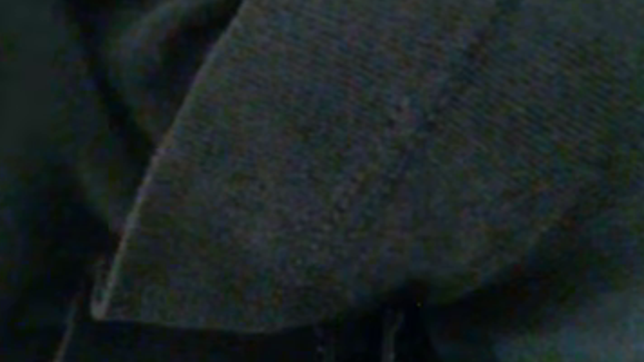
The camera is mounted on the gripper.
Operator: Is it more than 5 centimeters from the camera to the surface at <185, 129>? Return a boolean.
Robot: True
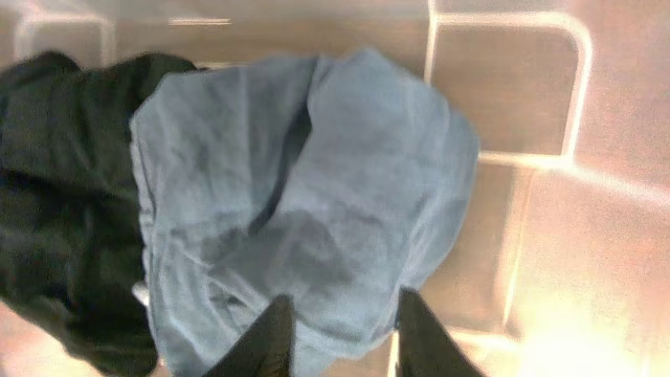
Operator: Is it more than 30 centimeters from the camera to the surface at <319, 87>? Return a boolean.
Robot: False
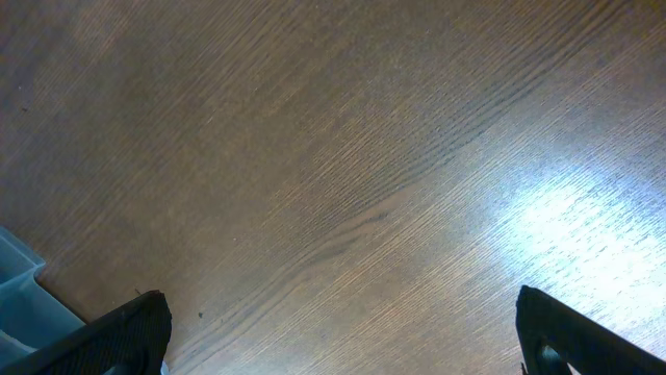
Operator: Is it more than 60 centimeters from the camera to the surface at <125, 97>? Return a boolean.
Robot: False
